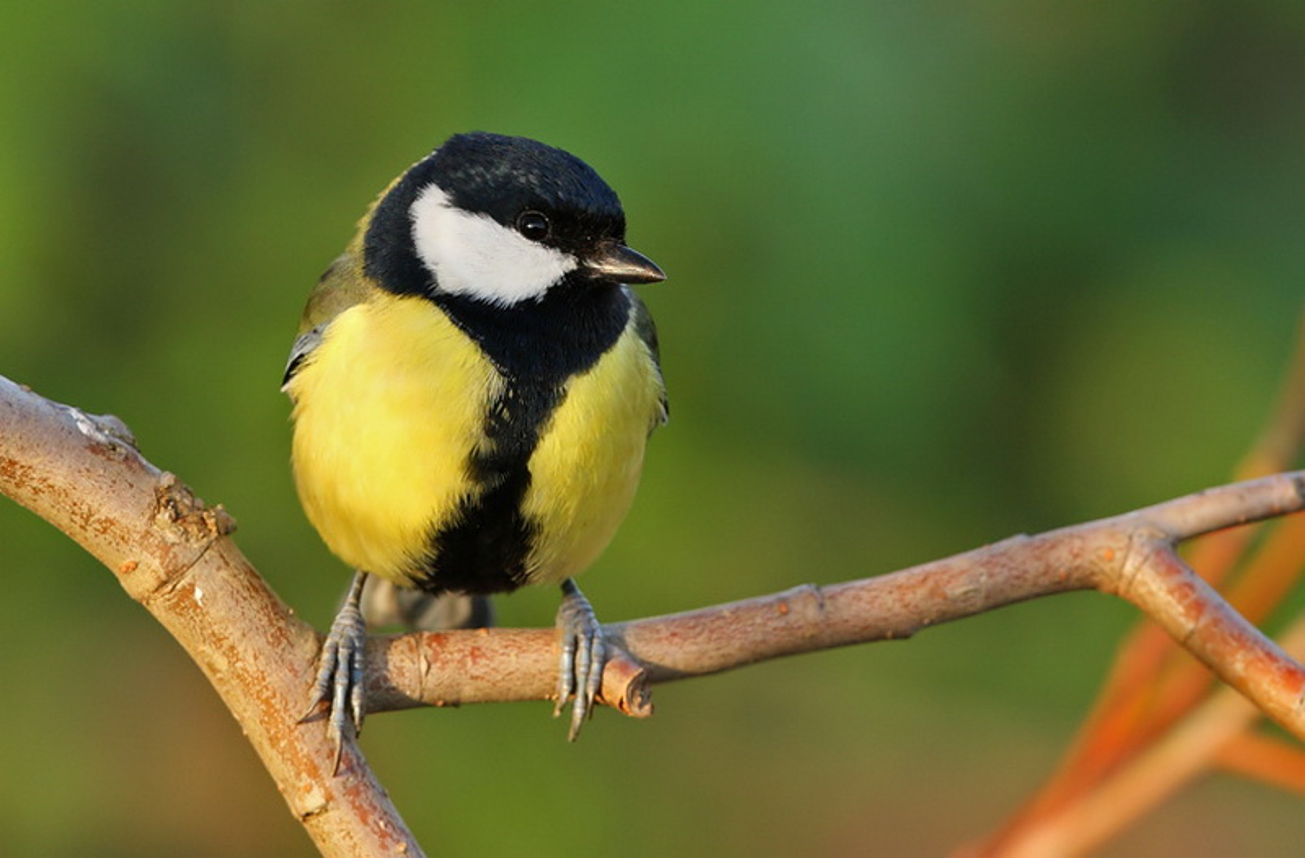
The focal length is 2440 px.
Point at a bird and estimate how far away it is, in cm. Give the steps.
Pixel: (473, 397)
Edges: (336, 769), (517, 137)
Size in pixels = sqrt((517 - 336)^2 + (769 - 137)^2) = 657 px
Actual size: about 10.4 cm
Depth = focal length * actual size / size in pixels = 2440 * 10.4 / 657 = 38.6 cm
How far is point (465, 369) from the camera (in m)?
0.38
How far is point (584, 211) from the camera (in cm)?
38.3
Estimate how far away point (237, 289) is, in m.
0.45
